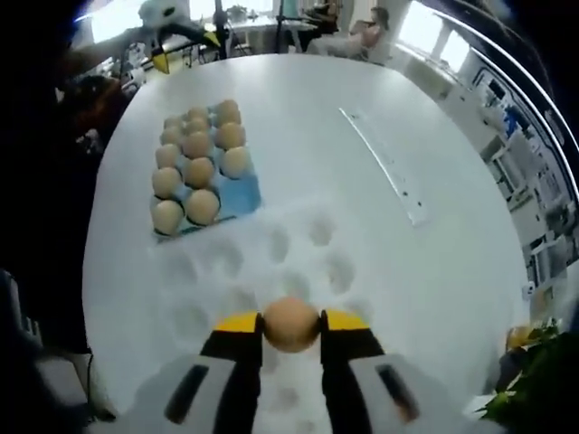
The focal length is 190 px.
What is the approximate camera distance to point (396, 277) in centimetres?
21.4

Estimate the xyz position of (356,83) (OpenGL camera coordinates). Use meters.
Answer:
(0.179, 0.375, -0.395)

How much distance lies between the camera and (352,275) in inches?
8.22

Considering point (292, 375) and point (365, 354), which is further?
point (292, 375)

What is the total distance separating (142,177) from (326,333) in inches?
12.12

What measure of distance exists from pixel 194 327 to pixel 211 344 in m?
0.12

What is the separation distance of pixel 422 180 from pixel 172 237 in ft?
1.34

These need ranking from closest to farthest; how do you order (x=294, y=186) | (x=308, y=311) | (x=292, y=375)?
(x=308, y=311) → (x=292, y=375) → (x=294, y=186)

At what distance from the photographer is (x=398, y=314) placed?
0.20m

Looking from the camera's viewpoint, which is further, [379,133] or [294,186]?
[379,133]

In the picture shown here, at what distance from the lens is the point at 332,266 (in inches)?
8.27

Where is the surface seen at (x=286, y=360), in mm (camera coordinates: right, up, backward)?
(-5, -149, -165)

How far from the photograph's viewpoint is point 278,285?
194 millimetres

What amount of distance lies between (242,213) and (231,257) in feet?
0.17

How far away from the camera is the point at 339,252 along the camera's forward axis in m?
0.22

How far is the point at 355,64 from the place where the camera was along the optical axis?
468 millimetres

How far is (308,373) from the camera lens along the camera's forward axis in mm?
160

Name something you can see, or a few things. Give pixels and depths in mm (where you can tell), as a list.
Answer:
- white tray (271,271): 198 mm
- blue egg tray (242,192)
